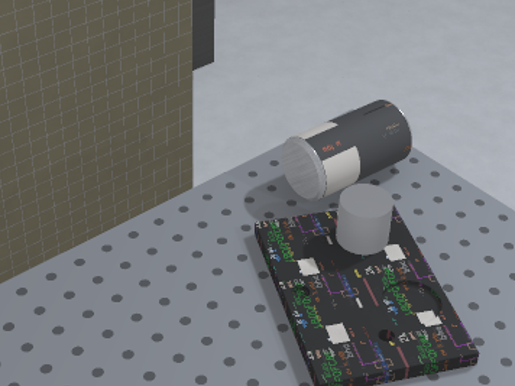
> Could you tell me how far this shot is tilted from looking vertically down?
51 deg
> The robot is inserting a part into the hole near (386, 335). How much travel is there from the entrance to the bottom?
1 cm
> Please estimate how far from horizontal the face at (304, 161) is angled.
89 deg
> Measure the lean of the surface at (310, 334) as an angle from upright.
89 deg
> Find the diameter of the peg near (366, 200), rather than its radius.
5 cm
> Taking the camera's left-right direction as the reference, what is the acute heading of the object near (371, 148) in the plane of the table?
37 deg
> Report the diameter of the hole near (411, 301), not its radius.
5 cm
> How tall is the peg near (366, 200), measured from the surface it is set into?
4 cm
